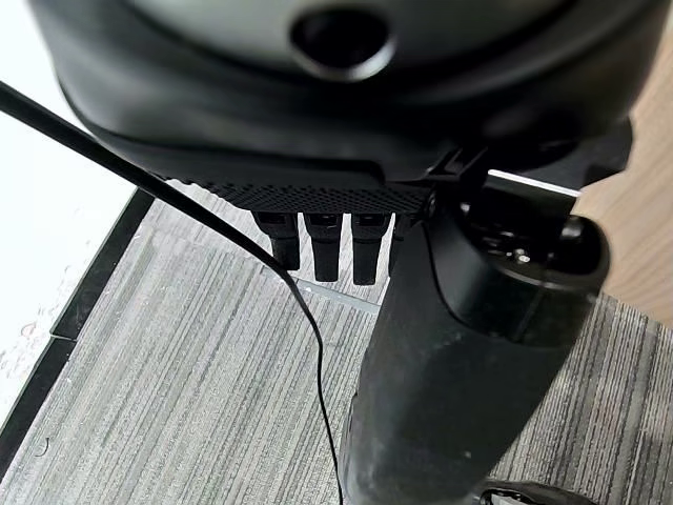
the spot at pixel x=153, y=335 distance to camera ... 59.7 cm.
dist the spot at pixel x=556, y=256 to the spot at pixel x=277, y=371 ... 51.7 cm.
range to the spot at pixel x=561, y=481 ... 38.7 cm.
